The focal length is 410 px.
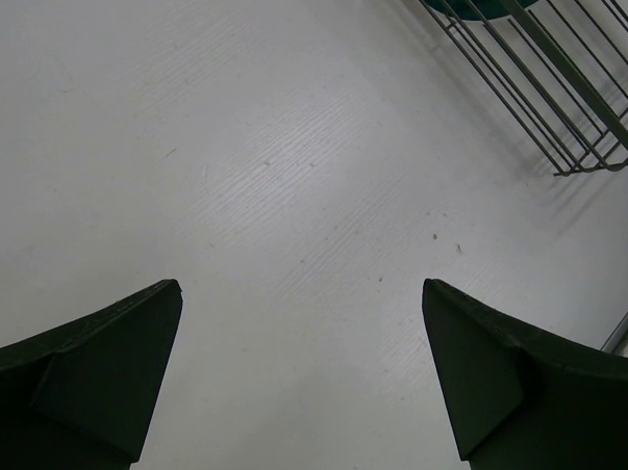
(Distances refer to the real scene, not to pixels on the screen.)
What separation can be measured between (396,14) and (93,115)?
310mm

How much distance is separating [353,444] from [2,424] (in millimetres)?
326

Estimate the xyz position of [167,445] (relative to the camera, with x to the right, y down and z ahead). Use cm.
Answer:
(-11.5, 16.6, 31.4)

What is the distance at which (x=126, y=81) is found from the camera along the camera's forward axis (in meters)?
0.353

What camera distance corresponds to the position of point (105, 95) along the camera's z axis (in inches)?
13.67

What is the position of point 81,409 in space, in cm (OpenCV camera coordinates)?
(-5.1, 3.9, 8.9)

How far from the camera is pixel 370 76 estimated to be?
0.405 meters

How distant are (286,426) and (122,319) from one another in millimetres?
268

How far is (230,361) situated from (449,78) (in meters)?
0.351

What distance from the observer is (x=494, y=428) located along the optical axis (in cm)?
9.1

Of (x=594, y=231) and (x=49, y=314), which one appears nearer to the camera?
(x=49, y=314)

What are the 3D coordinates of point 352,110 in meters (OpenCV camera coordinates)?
(0.037, -0.120, 0.394)

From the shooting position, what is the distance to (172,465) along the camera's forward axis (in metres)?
0.312

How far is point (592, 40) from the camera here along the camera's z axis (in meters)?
0.470

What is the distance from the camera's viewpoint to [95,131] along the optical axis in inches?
13.41

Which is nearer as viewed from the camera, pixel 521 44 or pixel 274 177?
pixel 274 177

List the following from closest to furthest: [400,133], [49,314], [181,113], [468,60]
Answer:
[49,314] < [181,113] < [400,133] < [468,60]

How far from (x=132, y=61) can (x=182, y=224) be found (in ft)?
0.494

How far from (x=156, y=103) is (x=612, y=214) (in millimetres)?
481

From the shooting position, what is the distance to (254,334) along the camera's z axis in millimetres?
342

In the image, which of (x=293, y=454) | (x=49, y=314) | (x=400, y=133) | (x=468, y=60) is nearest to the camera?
(x=49, y=314)

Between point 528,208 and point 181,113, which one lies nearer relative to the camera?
point 181,113

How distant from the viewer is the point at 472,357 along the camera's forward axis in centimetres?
10.4
